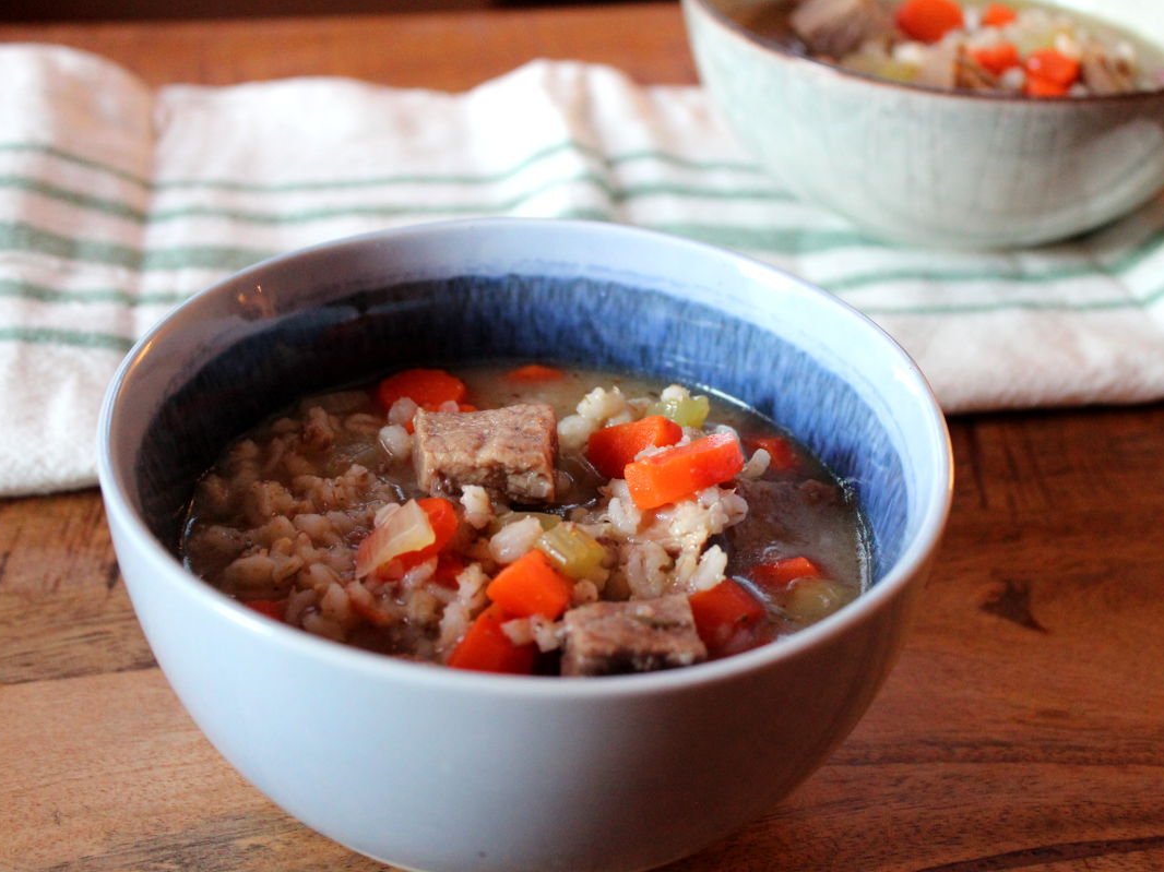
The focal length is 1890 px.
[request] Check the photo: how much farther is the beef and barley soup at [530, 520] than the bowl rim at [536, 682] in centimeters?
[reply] 7.0 centimetres
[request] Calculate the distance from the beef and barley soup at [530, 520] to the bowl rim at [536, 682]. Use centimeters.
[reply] 7.3 centimetres
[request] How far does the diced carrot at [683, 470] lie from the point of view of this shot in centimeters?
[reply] 36.7 centimetres
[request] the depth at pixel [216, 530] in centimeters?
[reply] 36.6 centimetres
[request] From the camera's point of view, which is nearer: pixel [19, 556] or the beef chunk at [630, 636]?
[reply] the beef chunk at [630, 636]
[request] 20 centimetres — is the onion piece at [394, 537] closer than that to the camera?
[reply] no
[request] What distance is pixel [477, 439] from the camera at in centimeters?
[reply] 37.5 centimetres
